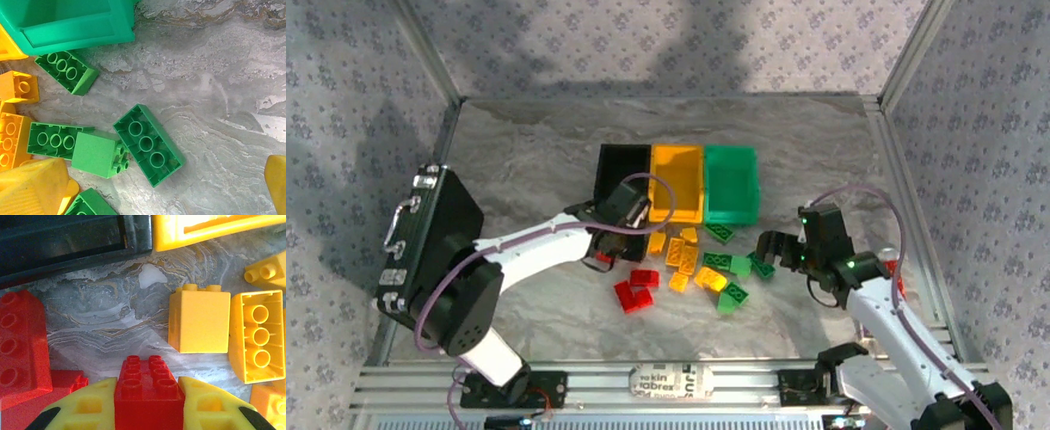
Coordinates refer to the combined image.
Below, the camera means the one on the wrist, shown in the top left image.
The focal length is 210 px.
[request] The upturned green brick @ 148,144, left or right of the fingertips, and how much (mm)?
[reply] left 15
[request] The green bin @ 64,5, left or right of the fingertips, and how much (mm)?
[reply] left 119
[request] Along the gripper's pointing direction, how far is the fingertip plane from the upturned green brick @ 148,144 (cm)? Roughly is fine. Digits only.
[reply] 7
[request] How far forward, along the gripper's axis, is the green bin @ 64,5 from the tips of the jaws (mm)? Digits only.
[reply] 194
